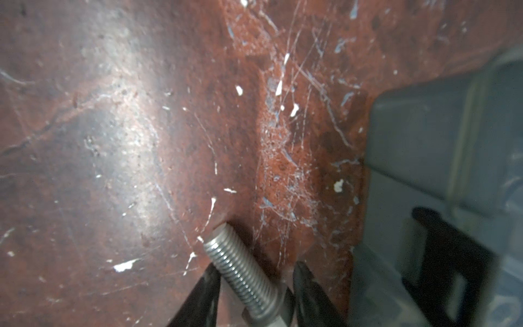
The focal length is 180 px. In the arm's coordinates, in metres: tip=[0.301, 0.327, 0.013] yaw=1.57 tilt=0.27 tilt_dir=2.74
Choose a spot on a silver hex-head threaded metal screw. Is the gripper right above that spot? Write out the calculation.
Silver hex-head threaded metal screw: at (267, 299)
Going straight down, the gripper lands at: (252, 270)
Error right in the picture ≈ 0.007 m
Error up in the picture ≈ -0.007 m
Picture right, in the arm's axes = (cos(yaw), sin(yaw)) = (cos(1.57), sin(1.57)) = (0.001, 1.000)
Picture up, in the arm's axes = (-sin(yaw), cos(yaw)) = (-1.000, 0.001)
Move = error right × picture right + error up × picture up = 0.007 × (0.001, 1.000) + (-0.007) × (-1.000, 0.001) = (0.007, 0.007) m
New position = tip + move = (0.301, 0.327) + (0.007, 0.007) = (0.308, 0.334) m
Distance to move = √(0.007² + 0.007²) = 0.010 m
Lined up (within 0.02 m)? 0.010 < 0.02, so yes
